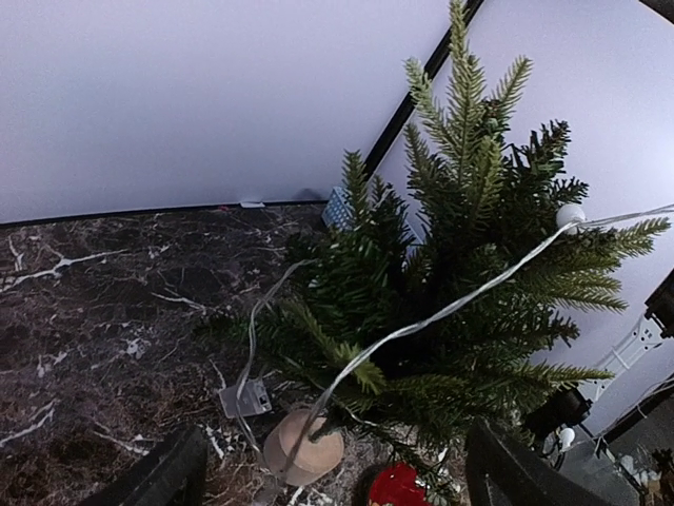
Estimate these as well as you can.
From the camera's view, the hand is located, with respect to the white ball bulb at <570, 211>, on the left.
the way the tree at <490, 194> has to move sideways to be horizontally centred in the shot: left.
